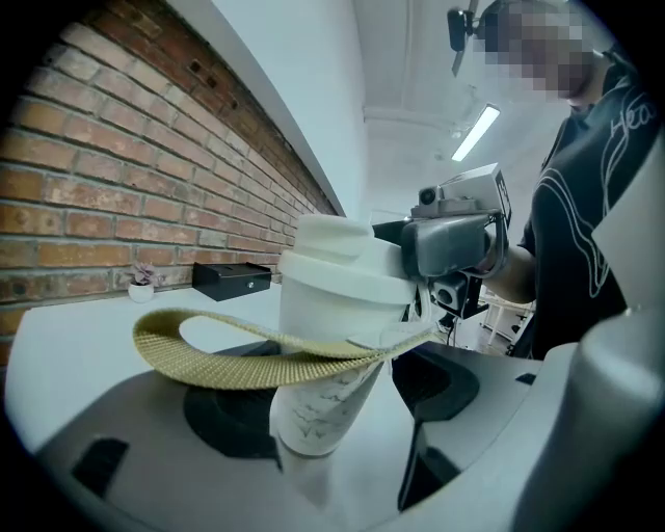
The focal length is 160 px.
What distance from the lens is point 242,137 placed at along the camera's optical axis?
418 mm

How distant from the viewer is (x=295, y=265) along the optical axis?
0.282ft

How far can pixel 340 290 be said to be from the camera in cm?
7.7

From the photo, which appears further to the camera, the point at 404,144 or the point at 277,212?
the point at 404,144

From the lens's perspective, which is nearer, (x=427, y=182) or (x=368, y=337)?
(x=368, y=337)

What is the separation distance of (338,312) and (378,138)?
3017mm

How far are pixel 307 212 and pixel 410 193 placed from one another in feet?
9.19

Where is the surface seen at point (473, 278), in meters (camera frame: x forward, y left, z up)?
(0.114, -0.128, -0.012)

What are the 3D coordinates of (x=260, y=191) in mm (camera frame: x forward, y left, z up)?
(596, 307, 314)

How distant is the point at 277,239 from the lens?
810mm

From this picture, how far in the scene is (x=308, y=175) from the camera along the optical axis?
0.93m

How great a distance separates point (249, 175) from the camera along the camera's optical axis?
1.684 feet

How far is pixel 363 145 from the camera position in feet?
6.12

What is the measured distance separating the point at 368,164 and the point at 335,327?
3502 mm

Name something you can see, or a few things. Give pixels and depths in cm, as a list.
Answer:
- white bottle (318, 400): 9.0 cm

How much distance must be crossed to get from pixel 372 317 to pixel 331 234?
5.1cm

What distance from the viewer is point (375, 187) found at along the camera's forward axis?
9.927ft

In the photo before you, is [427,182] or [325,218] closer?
[325,218]
